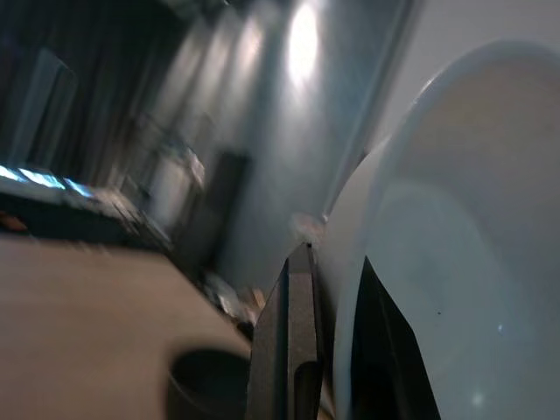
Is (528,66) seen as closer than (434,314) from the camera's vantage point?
Yes

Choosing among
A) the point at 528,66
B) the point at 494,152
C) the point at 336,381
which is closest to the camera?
the point at 336,381

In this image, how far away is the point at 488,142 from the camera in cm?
12.1

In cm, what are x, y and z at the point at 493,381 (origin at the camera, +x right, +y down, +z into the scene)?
(8.2, 6.7, 13.6)

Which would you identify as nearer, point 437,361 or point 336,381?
point 336,381

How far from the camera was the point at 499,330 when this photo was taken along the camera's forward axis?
14.1 cm

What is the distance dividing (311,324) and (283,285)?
0.01 metres

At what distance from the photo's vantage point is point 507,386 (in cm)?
13.7

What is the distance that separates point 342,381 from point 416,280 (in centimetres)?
7.7

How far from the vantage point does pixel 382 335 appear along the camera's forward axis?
0.214 ft

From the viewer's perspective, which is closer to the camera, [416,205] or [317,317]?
[317,317]

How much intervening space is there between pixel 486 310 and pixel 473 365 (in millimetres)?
22

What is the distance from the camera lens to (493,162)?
0.13 metres

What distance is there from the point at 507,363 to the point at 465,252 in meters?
0.04

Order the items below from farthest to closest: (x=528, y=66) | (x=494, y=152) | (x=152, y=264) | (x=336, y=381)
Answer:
1. (x=152, y=264)
2. (x=494, y=152)
3. (x=528, y=66)
4. (x=336, y=381)

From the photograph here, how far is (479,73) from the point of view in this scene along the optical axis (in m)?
0.09

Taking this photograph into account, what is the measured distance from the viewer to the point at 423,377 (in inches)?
2.45

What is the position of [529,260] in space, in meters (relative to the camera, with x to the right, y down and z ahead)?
(0.098, 0.021, 0.139)

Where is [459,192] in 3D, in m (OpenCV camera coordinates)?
(0.069, -0.005, 0.135)

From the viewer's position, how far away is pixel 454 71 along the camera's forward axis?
73mm

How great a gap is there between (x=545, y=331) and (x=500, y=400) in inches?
1.25

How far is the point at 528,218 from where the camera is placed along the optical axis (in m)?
0.14
